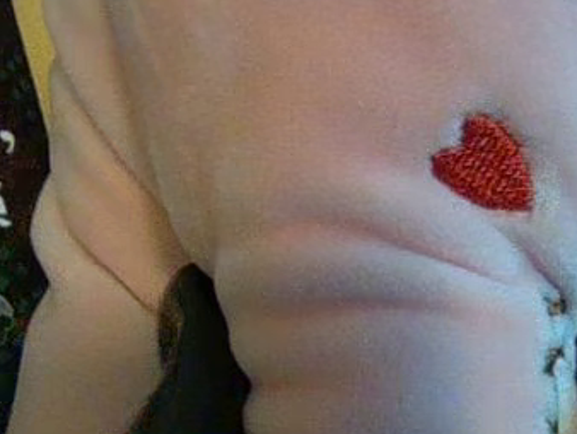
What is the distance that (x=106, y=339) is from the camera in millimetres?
105

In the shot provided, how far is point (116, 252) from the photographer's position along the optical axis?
10.7 cm

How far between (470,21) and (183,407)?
0.147 ft

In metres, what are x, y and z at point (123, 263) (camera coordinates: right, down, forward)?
(-0.025, 0.007, 0.106)

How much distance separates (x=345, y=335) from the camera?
0.205ft

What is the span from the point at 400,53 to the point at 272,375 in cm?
3.3

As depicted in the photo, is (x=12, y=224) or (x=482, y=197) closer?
(x=482, y=197)

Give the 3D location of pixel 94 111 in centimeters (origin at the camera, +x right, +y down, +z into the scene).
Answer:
(-2.6, -1.4, 9.9)

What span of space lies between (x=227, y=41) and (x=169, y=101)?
10 mm

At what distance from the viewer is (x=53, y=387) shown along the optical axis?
107 millimetres

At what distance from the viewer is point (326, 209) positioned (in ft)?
0.209

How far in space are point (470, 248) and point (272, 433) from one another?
0.026 metres

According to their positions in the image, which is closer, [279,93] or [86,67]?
[279,93]

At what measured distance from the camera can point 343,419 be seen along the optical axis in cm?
6.1

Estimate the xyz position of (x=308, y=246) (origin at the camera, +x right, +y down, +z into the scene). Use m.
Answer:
(0.002, 0.003, 0.064)

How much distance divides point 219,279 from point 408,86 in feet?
0.090

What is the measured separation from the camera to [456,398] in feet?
0.194

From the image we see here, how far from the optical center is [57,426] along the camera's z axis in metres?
0.105

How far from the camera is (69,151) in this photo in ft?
0.360

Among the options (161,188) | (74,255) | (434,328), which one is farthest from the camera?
(74,255)

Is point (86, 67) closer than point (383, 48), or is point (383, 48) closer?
point (383, 48)

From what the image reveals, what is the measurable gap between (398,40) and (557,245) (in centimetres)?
2.5

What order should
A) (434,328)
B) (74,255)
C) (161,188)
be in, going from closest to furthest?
(434,328) → (161,188) → (74,255)
